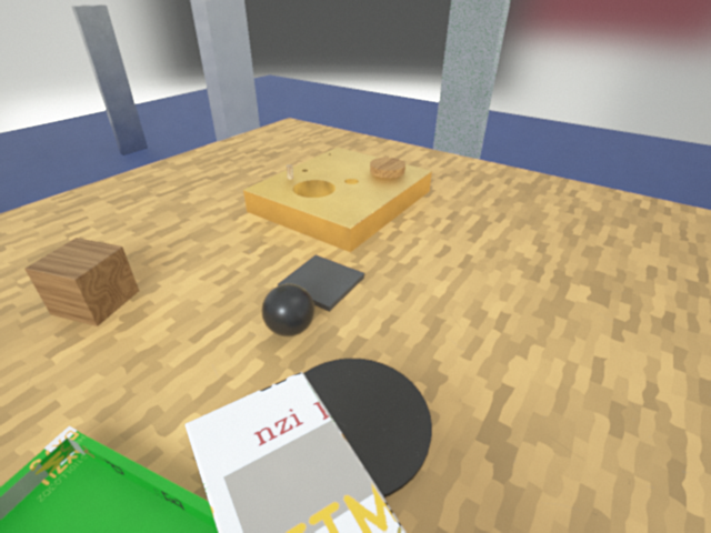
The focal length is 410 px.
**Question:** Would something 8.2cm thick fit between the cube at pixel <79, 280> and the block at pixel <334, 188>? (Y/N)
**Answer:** Y

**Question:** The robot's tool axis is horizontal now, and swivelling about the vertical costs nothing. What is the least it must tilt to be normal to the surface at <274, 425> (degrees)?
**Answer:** 90 deg

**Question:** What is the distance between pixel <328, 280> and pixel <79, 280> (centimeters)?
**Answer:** 18.8cm

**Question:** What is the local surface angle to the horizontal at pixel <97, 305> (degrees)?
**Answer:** 90 deg

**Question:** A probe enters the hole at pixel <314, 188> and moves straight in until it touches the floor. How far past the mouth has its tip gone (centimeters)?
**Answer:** 2.0cm

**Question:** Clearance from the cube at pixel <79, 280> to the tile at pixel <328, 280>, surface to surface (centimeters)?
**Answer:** 12.0cm

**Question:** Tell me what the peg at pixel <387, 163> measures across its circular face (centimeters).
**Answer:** 4.4cm

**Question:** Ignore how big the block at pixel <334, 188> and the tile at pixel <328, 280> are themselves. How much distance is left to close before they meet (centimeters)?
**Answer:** 2.9cm

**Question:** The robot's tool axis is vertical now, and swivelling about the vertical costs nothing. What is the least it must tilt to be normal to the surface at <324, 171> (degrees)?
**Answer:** 0 deg

